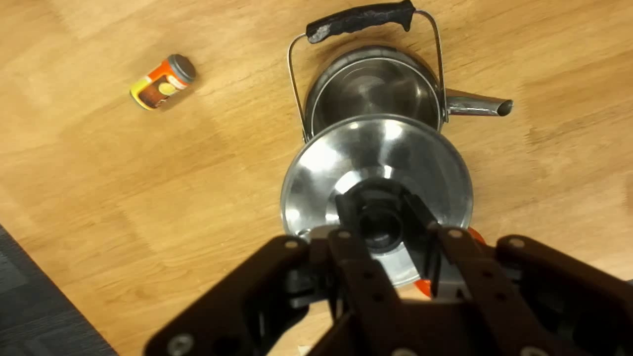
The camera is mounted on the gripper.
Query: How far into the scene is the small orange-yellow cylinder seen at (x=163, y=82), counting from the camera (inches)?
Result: 12 inches.
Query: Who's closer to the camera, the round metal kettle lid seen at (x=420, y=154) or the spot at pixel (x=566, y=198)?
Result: The round metal kettle lid seen at (x=420, y=154).
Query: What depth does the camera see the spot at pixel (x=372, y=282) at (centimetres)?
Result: 9 centimetres.
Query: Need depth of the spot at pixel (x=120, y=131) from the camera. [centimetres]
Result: 37 centimetres.
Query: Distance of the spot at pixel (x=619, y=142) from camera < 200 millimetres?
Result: No.
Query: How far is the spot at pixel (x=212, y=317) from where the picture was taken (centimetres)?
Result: 9 centimetres.
